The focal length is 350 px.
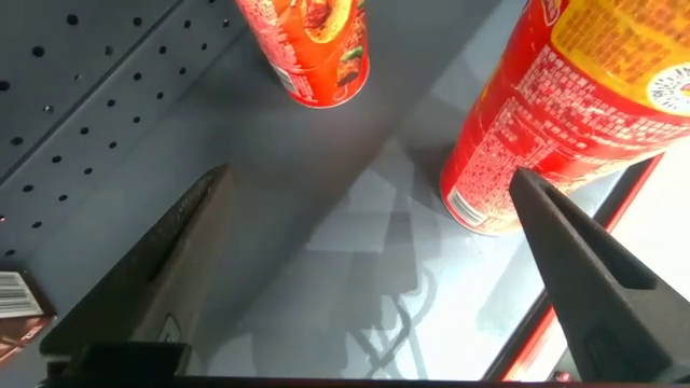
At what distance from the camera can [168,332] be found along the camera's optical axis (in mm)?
81

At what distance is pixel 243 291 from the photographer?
9.22 inches

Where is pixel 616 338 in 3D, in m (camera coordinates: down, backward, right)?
(0.031, -0.078, 0.060)

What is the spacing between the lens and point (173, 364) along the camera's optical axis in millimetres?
63

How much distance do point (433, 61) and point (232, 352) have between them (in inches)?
9.99

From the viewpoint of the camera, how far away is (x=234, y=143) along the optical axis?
262 mm

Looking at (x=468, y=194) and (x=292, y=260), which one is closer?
(x=468, y=194)

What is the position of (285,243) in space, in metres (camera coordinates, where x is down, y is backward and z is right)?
(0.030, -0.240, -0.041)

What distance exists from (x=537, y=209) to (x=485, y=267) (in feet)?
0.421

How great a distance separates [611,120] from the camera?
0.084 m

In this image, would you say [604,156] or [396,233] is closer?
[604,156]

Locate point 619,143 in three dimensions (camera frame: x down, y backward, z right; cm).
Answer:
(-1.4, -9.1, 7.1)

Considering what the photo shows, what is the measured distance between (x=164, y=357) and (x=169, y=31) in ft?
0.763

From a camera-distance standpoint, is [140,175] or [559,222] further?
[140,175]

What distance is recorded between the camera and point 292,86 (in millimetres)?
235

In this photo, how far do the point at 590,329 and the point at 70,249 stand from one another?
12.17 inches

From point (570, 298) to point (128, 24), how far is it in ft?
0.844

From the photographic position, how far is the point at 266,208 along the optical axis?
24.7cm

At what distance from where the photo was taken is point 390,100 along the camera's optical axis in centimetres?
26.3

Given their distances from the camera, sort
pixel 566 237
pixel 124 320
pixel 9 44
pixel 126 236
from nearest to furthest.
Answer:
pixel 124 320
pixel 566 237
pixel 9 44
pixel 126 236

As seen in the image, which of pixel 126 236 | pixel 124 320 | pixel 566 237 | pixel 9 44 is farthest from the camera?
pixel 126 236

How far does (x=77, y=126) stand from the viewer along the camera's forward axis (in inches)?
8.65

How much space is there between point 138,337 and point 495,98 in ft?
0.402
